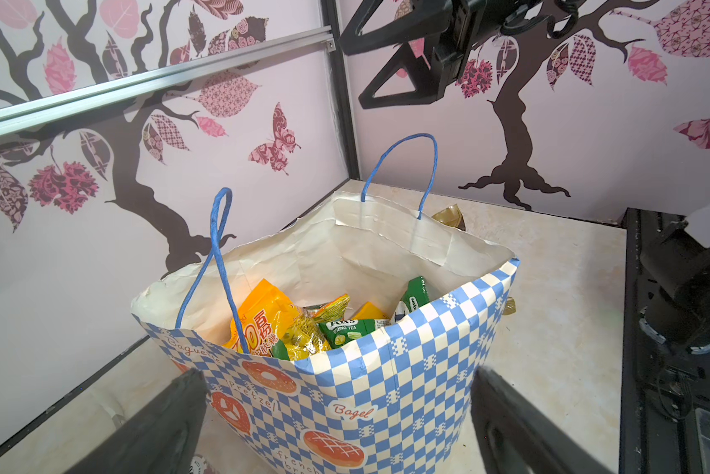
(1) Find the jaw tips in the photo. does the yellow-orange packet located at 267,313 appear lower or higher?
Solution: Higher.
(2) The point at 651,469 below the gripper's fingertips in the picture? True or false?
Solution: True.
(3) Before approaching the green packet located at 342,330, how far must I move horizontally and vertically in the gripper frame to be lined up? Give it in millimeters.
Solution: 14 millimeters to the right, then 199 millimeters down.
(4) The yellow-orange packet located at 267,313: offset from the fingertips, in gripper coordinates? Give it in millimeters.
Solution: 77 millimeters to the left, then 149 millimeters down, then 194 millimeters forward.
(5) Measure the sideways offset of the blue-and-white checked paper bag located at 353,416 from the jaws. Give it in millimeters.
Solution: 15 millimeters to the right.
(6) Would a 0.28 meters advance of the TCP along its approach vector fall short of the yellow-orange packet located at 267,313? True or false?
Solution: False.
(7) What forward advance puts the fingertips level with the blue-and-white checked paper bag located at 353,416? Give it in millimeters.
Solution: 58 millimeters.
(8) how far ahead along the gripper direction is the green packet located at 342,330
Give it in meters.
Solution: 0.216 meters.
